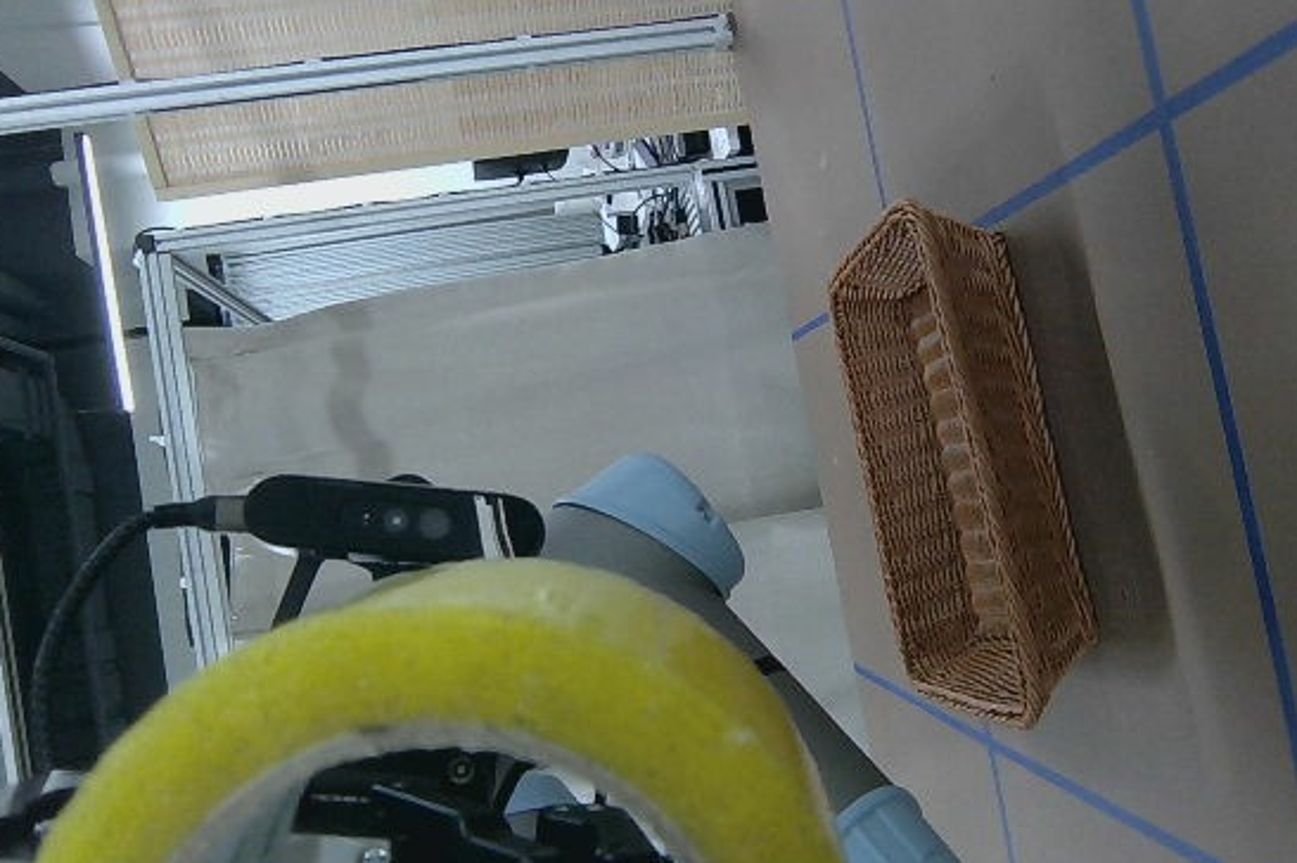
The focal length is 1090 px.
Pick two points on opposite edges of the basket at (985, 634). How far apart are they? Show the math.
Actual size ≈ 34.1 cm
Edges: (896, 207), (1019, 726)
Size in the image = √((1019 - 896)² + (726 - 207)²) = 533 px
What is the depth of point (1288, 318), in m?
0.48
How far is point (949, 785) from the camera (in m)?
1.04
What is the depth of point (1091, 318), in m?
0.64
